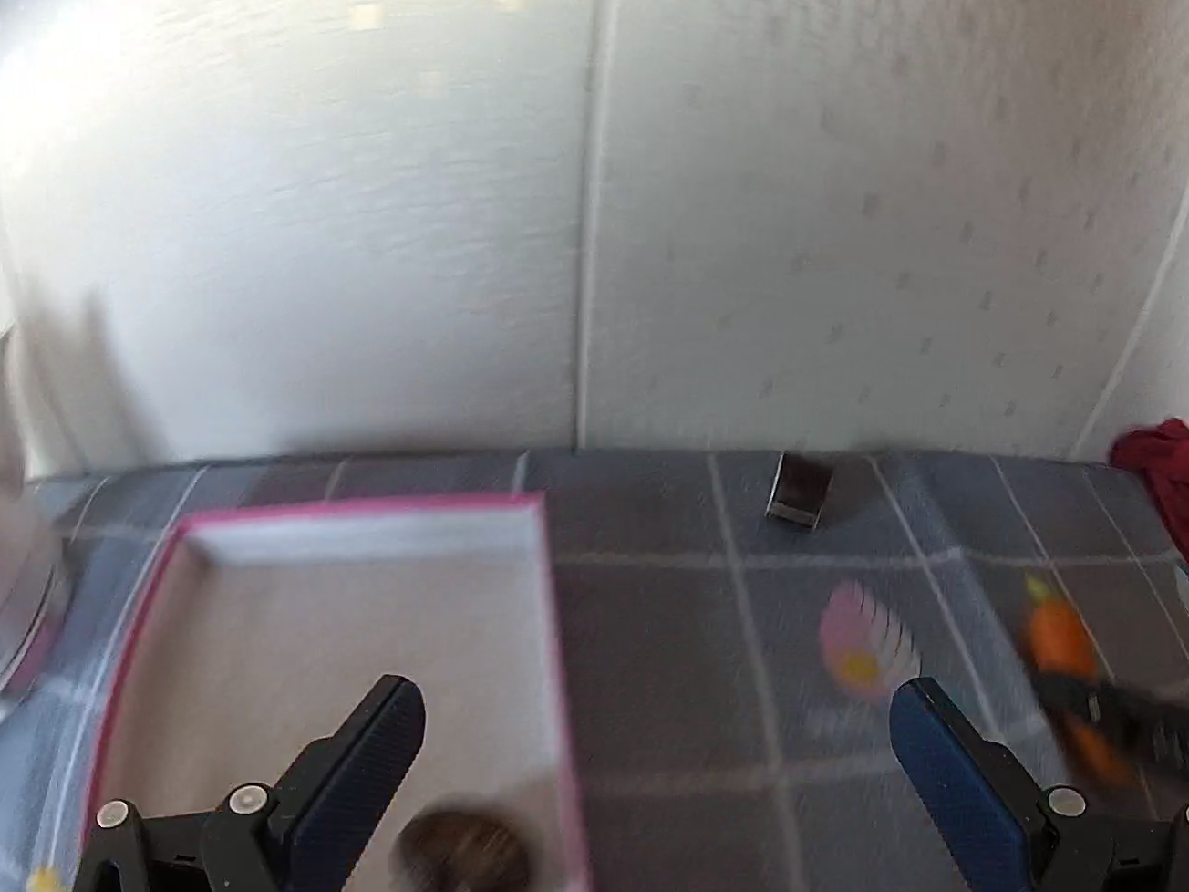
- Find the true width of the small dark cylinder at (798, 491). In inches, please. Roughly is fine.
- 1 in
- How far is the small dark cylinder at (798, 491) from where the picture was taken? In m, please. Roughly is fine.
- 0.26 m
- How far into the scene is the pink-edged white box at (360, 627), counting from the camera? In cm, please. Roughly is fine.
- 21 cm
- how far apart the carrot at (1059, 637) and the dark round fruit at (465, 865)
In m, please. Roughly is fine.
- 0.26 m
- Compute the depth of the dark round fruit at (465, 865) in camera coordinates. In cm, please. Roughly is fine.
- 13 cm
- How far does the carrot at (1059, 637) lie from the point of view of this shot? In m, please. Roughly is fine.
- 0.20 m
